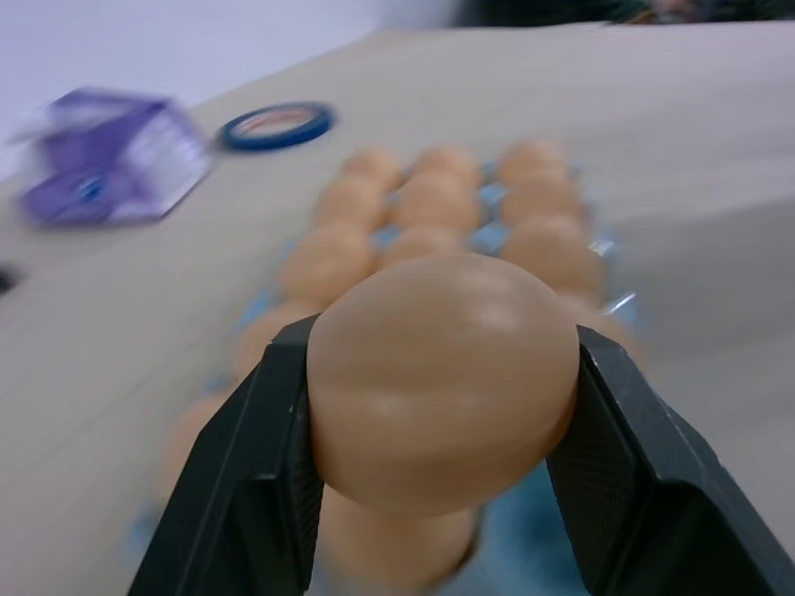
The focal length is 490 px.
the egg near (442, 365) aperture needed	0.040 m
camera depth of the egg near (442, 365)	0.069 m
